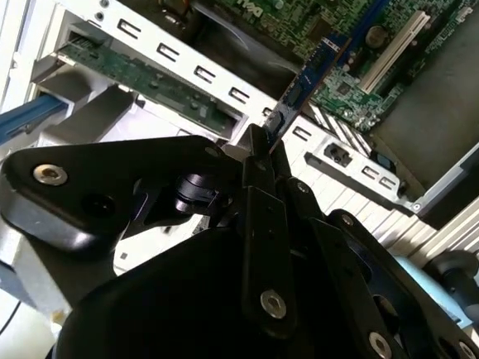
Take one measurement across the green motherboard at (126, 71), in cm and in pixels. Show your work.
Real size ≈ 15.8 cm
Edge pixels: (70, 42), (232, 125)
Apparent size = √((232 - 70)² + (125 - 42)²) = 182 px
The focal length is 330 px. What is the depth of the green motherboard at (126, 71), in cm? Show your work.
Distance = focal length · real size / apparent size = 330 · 15.8 / 182 = 28.6 cm
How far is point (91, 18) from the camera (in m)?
0.164
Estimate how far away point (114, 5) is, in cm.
16.2
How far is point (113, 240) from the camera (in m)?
0.069
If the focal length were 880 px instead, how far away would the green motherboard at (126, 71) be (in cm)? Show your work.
Distance = focal length · real size / apparent size = 880 · 15.8 / 182 = 76.4 cm
